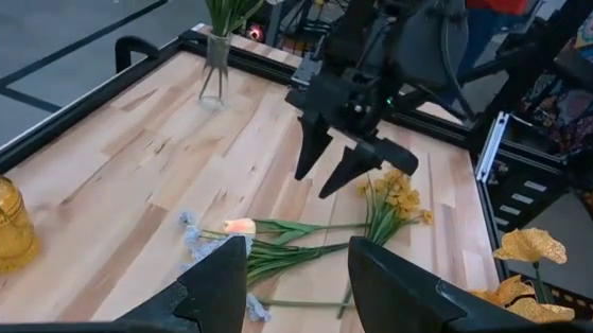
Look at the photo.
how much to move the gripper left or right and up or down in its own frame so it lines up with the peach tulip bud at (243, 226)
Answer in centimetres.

The in-plane displacement from the gripper axis to the peach tulip bud at (243, 226) amounts to 4.3 cm left and 15.0 cm down.

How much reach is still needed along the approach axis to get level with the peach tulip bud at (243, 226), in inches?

The peach tulip bud at (243, 226) is 13.3 in ahead.

